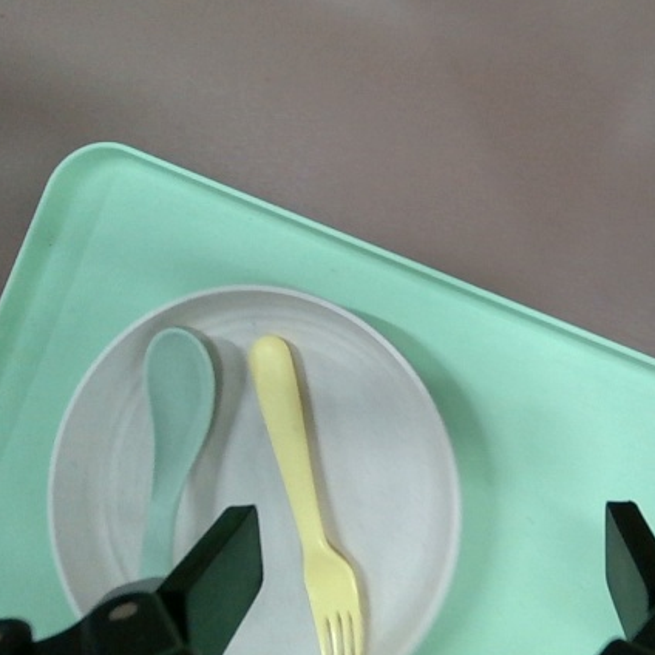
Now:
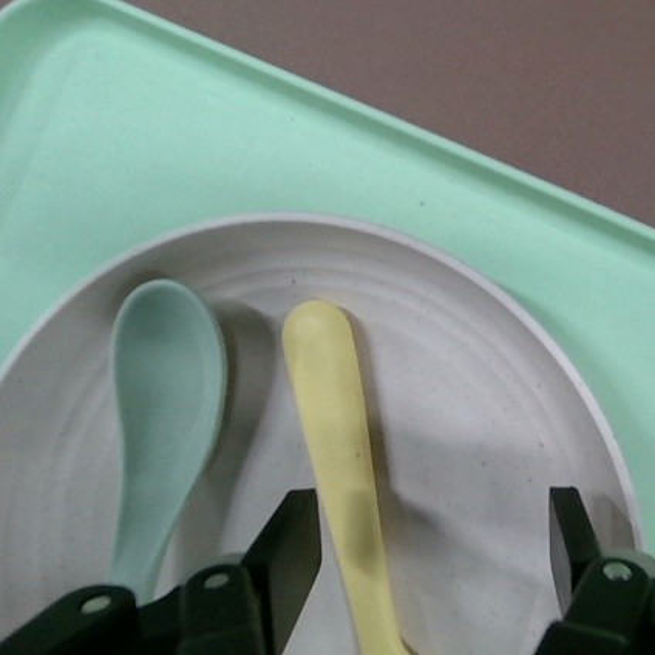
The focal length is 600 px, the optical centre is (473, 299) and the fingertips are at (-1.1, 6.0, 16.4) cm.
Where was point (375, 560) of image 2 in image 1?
[309, 494]
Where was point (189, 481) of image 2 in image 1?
[194, 450]
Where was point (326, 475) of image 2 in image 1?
[278, 442]
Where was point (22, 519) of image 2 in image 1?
[92, 480]
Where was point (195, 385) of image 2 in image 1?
[196, 393]
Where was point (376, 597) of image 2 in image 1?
[310, 517]
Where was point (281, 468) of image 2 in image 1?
[251, 441]
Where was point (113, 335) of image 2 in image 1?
[145, 364]
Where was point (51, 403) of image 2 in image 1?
[108, 407]
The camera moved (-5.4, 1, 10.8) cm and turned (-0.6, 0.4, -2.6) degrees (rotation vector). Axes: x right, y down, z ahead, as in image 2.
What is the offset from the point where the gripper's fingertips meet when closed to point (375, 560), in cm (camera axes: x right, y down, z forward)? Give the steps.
In image 1: (309, 494)
Lens distortion: small
Corrected for the turn = (309, 494) rotated by (0.6, -0.4, 2.6) degrees = (297, 480)
Parallax in y = 480 - 560 = -80 px
Pixels from centre = 480 - 299 = 181 px
Depth = (focal length · move down - pixels from centre · move ahead) / parallax = (600 · 1 - 181 · 10.8) / (-80) = (600 - 1954.8) / (-80) = -1354.8 / (-80) = 16.9 cm
Right of the camera = (x - centre x) · depth / focal length = (375 - 473) · 16.9 / 600 = -2.8 cm
Down from the camera = (y - centre y) · depth / focal length = (560 - 299) · 16.9 / 600 = 7.4 cm
From the fingertips = (right, down, depth) - fingertips = (-2.8, 7.4, 16.9) - (-1.1, 6.0, 16.4) = (-1.7, 1.4, 0.5) cm
Between the fingers? maybe
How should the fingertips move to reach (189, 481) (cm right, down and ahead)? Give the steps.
In image 1: (194, 450)
Lens distortion: small
Corrected for the turn = (194, 450) rotated by (0.6, -0.4, 2.6) degrees = (183, 431)
Parallax in y = 431 - 481 = -50 px
Pixels from centre = 431 - 299 = 132 px
Depth = (focal length · move down - pixels from centre · move ahead) / parallax = (600 · 1 - 132 · 10.8) / (-50) = (600 - 1425.6) / (-50) = -825.6 / (-50) = 16.5 cm
Right of the camera = (x - centre x) · depth / focal length = (189 - 473) · 16.5 / 600 = -7.8 cm
Down from the camera = (y - centre y) · depth / focal length = (481 - 299) · 16.5 / 600 = 5.0 cm
From the fingertips = (right, down, depth) - fingertips = (-7.8, 5.0, 16.5) - (-1.1, 6.0, 16.4) = (-6.7, -1.0, 0.1) cm
Between the fingers? no
